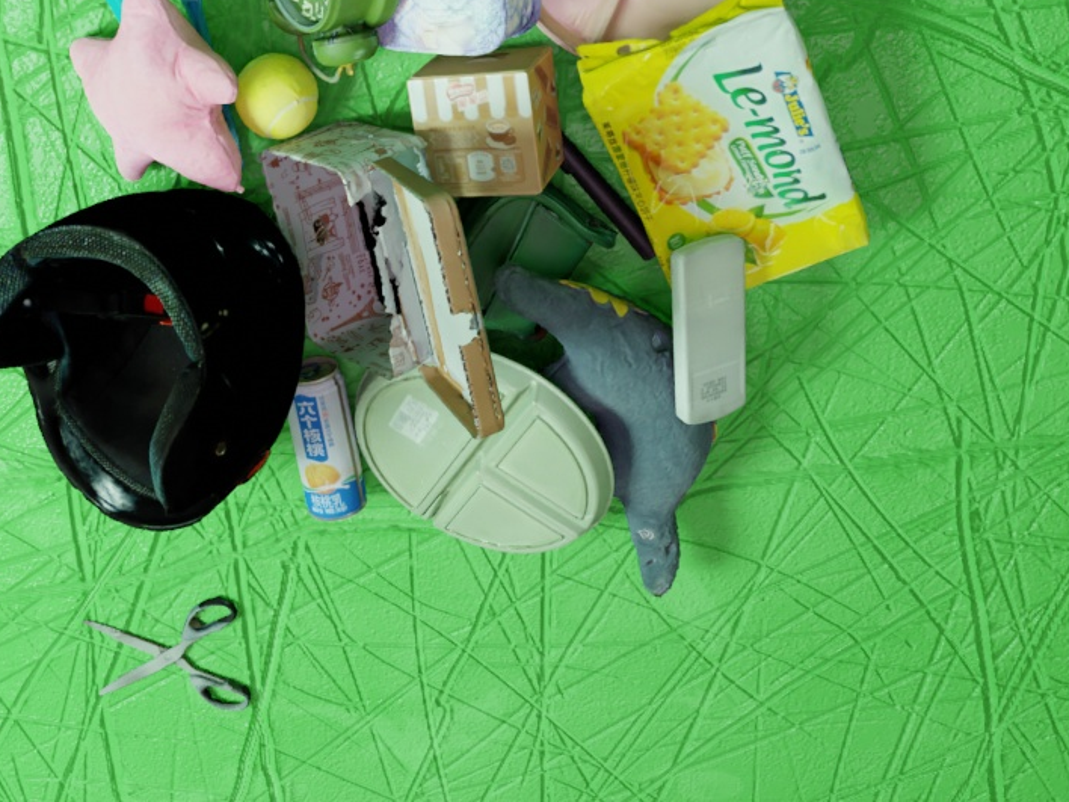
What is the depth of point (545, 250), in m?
1.07
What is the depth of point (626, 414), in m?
1.08
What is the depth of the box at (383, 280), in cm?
100.7
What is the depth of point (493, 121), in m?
1.01
